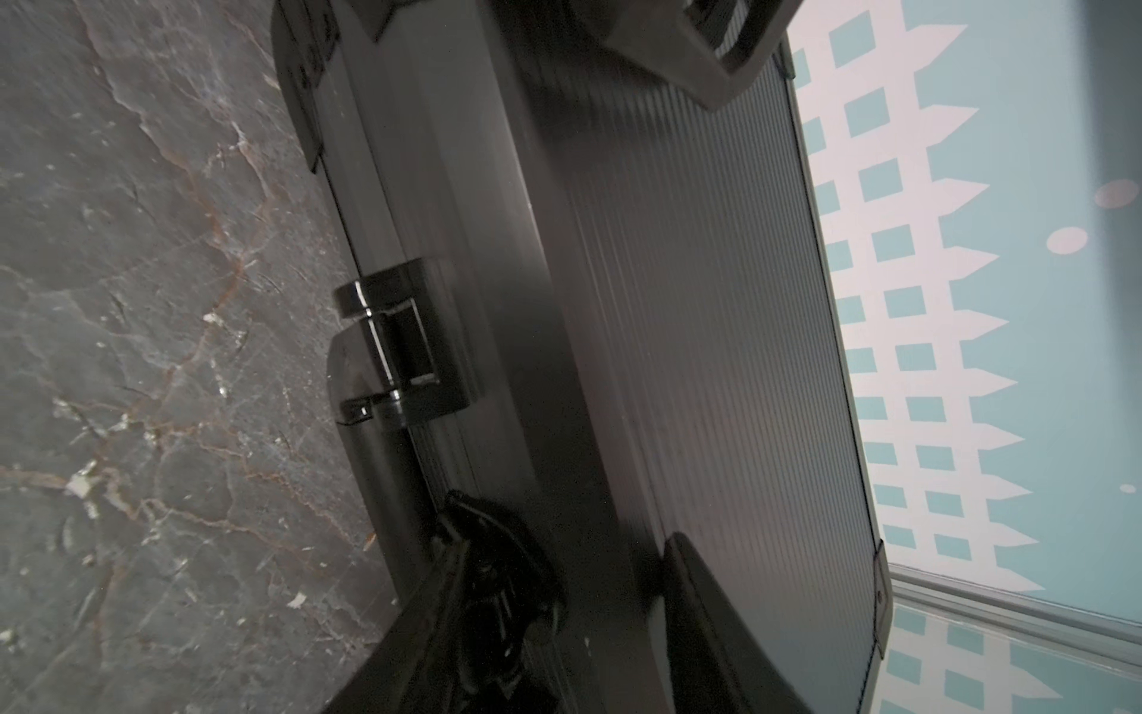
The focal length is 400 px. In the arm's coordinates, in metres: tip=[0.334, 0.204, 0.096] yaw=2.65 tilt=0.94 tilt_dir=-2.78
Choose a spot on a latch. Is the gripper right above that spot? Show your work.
Latch: pixel (394, 346)
Going straight down, the gripper lands at: (563, 573)
Gap right in the image ≈ -0.037 m
Gap up in the image ≈ 0.050 m
Image right, in the arm's axes = (cos(yaw), sin(yaw)) = (cos(2.65), sin(2.65)) = (-0.882, 0.472)
Image up, in the arm's axes = (-sin(yaw), cos(yaw)) = (-0.472, -0.882)
Move = gap right · image right + gap up · image up = -0.037 · (-0.882, 0.472) + 0.050 · (-0.472, -0.882) = (0.009, -0.062) m
New position = tip + move = (0.334, 0.204) + (0.009, -0.062) = (0.343, 0.142) m
Distance to move = √(0.009² + (-0.062)²) = 0.063 m
Lined up (within 0.02 m)? 0.063 ≥ 0.02, so no
